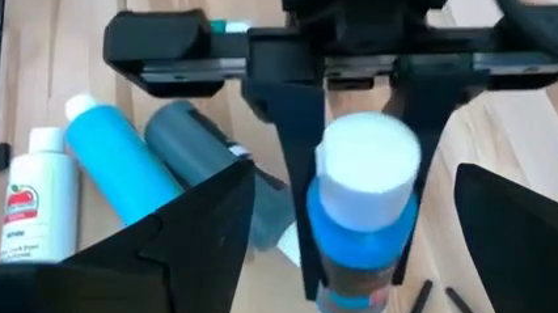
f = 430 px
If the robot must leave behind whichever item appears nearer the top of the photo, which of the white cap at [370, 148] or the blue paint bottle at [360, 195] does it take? the blue paint bottle
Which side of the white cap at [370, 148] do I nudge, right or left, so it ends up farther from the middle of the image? left
